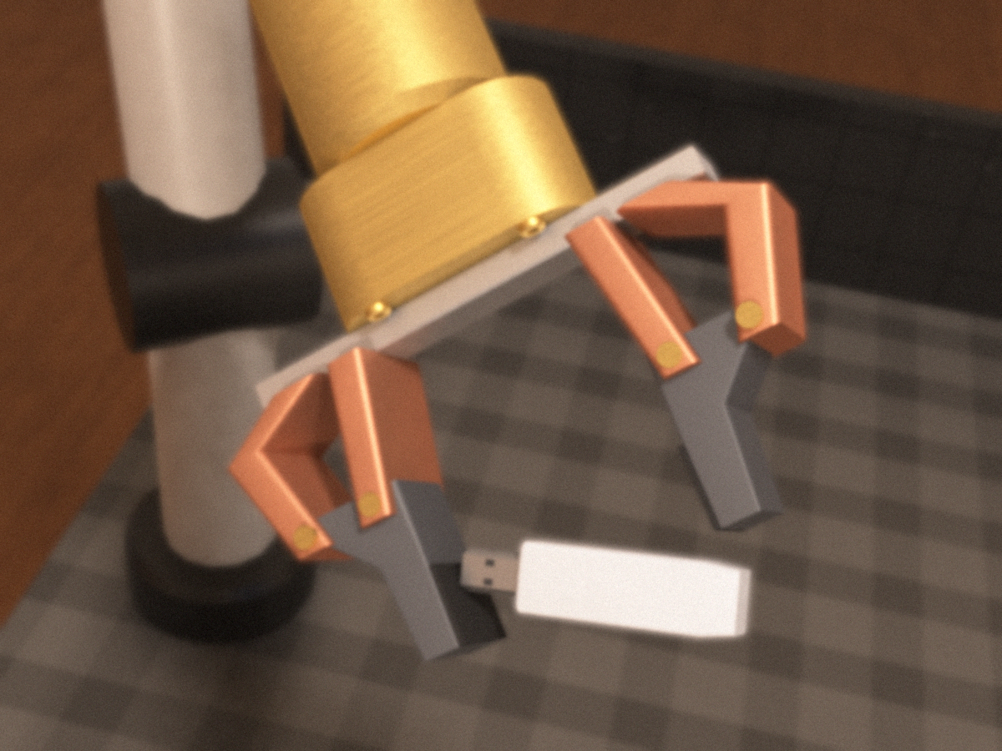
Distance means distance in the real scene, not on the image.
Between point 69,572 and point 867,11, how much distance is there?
8.025 ft

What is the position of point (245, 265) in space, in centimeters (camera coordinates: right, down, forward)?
(-9.4, -4.0, 50.7)

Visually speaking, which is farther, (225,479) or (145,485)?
(145,485)

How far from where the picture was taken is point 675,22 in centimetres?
263.2

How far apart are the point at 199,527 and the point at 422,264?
0.370 m

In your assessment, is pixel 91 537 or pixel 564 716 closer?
pixel 564 716

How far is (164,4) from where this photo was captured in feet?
1.555

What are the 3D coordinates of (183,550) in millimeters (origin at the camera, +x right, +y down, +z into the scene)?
(-140, 77, 609)

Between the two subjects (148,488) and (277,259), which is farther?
(148,488)

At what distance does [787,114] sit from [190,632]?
45.6cm

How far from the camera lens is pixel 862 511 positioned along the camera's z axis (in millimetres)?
726

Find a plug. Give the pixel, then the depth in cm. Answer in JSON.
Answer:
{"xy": [615, 587], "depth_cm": 24.3}

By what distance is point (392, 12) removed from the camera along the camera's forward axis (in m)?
0.258

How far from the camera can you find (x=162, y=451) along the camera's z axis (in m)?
0.579

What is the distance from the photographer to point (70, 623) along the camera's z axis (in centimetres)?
62.1

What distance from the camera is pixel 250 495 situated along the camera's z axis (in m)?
0.265

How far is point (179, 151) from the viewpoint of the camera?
493mm

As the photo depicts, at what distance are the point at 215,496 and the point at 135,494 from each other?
0.121 m
